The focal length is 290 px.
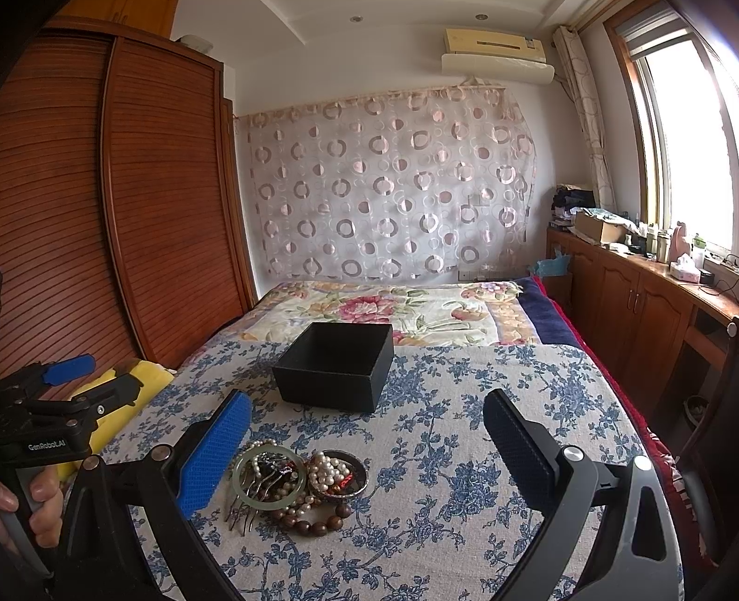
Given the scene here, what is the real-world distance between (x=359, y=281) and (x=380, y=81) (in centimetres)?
165.3

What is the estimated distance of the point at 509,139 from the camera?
1723 mm

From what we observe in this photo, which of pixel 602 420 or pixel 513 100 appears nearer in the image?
pixel 602 420

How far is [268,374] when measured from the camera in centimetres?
41.3

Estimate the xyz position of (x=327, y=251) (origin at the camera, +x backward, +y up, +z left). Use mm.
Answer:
(-2275, 399, 338)

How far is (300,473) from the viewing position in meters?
0.22

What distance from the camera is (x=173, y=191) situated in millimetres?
916

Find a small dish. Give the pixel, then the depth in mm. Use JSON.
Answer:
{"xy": [338, 476], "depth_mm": 215}

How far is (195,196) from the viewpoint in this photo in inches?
41.37

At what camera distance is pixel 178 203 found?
956 mm

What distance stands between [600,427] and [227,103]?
2.84m

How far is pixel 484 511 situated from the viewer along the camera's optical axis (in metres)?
0.18

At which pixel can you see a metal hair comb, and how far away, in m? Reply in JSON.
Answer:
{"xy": [257, 492], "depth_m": 0.207}

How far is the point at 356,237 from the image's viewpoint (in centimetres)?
220.1

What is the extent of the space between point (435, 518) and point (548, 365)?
0.911 feet

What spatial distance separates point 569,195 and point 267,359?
216.3 centimetres

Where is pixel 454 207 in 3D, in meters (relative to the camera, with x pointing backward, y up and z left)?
(-2.005, 0.700, -0.630)

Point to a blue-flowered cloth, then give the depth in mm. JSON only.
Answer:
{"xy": [462, 418], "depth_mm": 292}

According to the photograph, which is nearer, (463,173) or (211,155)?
(211,155)

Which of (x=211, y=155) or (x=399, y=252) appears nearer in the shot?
(x=211, y=155)
